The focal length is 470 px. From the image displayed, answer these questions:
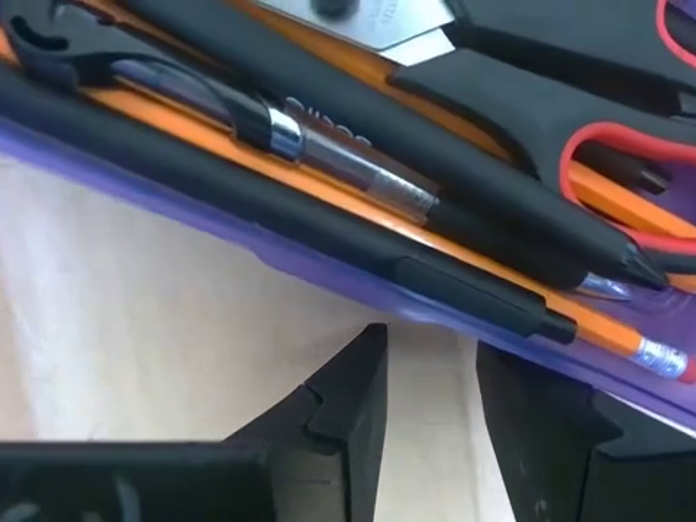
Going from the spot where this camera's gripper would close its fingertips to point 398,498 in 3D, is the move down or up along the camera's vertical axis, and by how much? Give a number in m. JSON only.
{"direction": "down", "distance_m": 0.037}

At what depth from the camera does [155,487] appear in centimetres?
3.7

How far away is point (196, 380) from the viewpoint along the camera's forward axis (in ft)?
0.34

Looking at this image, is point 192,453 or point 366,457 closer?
point 192,453

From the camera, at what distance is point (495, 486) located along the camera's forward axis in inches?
4.42

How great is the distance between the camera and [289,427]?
62 mm

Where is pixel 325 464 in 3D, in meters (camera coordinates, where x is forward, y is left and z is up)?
(0.048, 0.002, -0.021)

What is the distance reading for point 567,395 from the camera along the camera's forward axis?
0.225ft

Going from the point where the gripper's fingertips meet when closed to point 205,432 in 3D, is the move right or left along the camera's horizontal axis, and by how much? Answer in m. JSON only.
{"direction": "left", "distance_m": 0.052}

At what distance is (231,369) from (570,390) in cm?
7.0

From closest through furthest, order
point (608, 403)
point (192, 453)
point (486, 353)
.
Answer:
1. point (192, 453)
2. point (608, 403)
3. point (486, 353)

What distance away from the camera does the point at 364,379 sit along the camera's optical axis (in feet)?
0.25

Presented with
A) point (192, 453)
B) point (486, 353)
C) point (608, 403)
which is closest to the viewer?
point (192, 453)

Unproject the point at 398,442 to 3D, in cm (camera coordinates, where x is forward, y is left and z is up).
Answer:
(10.9, -1.2, -4.2)

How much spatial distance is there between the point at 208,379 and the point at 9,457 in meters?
0.07

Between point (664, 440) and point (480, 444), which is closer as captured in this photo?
point (664, 440)

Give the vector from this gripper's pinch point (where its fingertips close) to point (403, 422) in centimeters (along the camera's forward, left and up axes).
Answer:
(0.1, 0.7, -1.9)

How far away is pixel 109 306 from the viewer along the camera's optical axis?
0.10 metres

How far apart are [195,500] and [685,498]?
0.04 metres

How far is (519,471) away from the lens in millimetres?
79

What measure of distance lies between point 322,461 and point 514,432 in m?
0.05

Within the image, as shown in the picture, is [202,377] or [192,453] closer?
[192,453]

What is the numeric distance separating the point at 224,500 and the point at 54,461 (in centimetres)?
1.3

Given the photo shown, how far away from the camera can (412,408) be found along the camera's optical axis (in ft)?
0.35

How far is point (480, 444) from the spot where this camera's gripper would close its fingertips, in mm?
28

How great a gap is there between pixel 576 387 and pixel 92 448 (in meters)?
0.07

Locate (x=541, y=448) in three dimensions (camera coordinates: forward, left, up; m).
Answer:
(0.070, -0.030, -0.029)
